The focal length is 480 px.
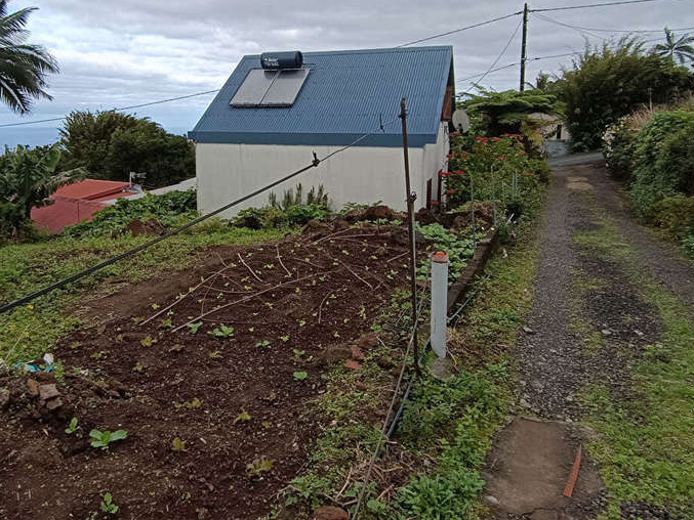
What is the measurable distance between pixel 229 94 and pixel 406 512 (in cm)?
1187

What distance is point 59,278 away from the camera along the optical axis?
6.46 meters

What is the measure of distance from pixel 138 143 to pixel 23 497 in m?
34.5

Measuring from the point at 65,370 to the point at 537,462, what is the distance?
11.4 ft

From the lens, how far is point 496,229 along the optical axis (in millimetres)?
8326

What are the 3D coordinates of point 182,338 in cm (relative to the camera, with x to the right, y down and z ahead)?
(-155, 71, 447)

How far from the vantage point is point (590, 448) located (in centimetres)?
344

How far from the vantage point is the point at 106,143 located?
1314 inches

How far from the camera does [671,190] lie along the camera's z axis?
10.5m

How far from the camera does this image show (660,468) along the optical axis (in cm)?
321

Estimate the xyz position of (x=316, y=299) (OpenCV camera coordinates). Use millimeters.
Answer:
(-370, 418, 5499)

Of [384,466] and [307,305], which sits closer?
[384,466]

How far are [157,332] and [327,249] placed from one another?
316 centimetres

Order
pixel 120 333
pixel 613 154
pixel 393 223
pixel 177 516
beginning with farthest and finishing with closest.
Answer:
1. pixel 613 154
2. pixel 393 223
3. pixel 120 333
4. pixel 177 516

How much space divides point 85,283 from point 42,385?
11.6 ft

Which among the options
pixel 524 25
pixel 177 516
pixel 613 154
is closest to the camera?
pixel 177 516

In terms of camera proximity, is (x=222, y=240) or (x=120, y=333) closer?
(x=120, y=333)

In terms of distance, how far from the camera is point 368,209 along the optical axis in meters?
9.19

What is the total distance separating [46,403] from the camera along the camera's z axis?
307 centimetres

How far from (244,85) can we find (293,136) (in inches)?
117

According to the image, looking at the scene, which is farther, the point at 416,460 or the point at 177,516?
the point at 416,460

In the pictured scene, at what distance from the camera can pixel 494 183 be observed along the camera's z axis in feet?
38.2

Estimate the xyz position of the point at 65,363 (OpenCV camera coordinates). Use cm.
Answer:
(-238, 86, 397)
